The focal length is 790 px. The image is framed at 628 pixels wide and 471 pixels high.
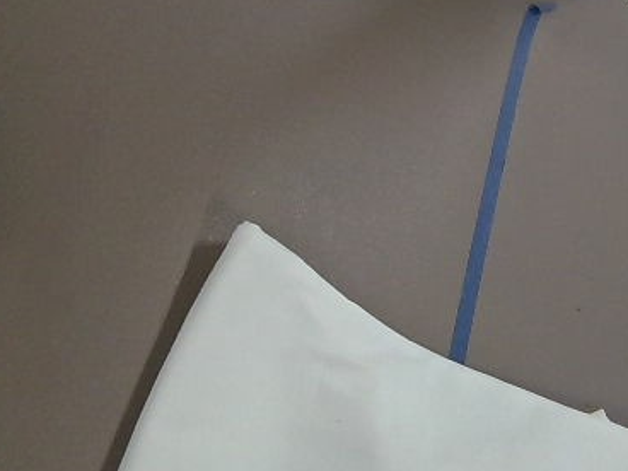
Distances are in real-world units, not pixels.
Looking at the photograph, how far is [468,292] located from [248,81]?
14.4cm

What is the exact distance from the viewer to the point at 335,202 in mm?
351

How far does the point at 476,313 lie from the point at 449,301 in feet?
0.058

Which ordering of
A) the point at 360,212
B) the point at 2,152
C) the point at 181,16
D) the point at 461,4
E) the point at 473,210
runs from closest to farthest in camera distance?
the point at 2,152 → the point at 181,16 → the point at 360,212 → the point at 473,210 → the point at 461,4

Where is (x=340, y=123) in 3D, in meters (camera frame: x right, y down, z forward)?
(0.012, -0.051, 0.361)

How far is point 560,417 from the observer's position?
0.393 m

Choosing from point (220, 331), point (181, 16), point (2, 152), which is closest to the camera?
point (2, 152)

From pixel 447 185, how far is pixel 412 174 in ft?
0.072

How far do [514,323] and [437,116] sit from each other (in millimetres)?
110

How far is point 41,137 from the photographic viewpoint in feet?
0.958

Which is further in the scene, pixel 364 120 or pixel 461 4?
pixel 461 4

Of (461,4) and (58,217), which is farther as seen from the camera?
(461,4)

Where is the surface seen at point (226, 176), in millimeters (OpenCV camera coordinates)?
(-36, -24, 326)

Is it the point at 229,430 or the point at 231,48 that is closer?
the point at 229,430

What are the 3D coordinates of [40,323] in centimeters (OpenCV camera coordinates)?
(-9.4, 3.0, 27.8)

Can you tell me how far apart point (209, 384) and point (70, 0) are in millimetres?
155

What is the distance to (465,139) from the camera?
0.399 meters

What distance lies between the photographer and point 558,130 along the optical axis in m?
0.437

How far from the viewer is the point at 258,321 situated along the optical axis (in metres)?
0.318

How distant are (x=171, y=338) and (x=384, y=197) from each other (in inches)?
4.76

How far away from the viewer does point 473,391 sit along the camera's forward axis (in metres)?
0.369

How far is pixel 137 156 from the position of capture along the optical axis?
1.012 feet

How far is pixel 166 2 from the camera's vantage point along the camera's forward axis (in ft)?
1.078
